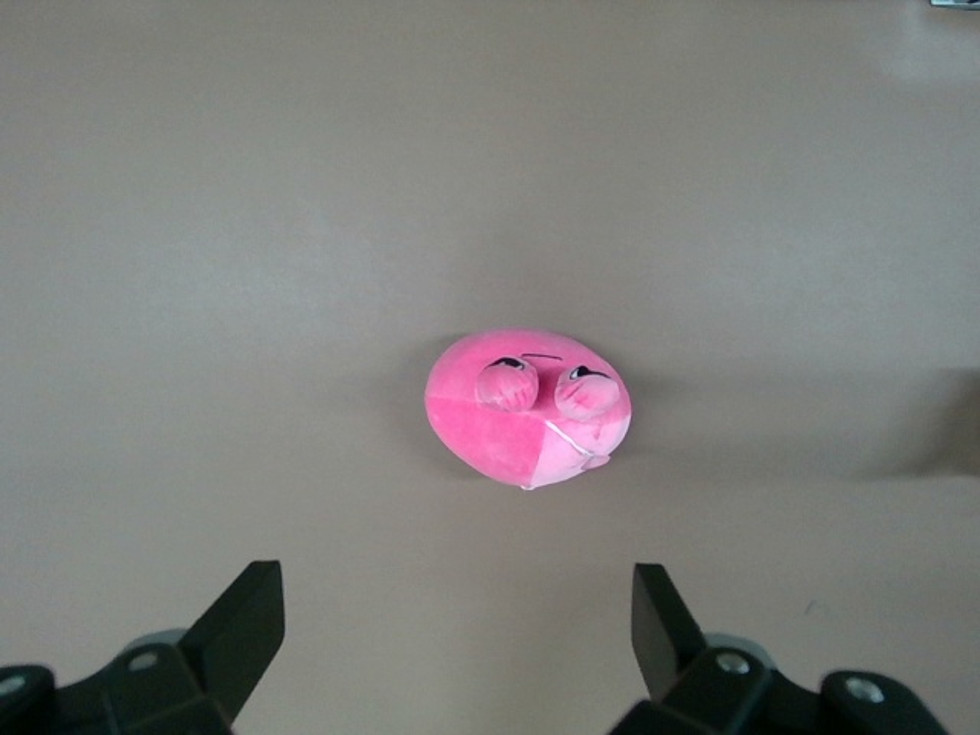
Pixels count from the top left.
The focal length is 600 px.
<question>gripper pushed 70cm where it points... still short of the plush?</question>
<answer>No.</answer>
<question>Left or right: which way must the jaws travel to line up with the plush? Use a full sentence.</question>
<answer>To center on the plush, the arm must translate right.</answer>
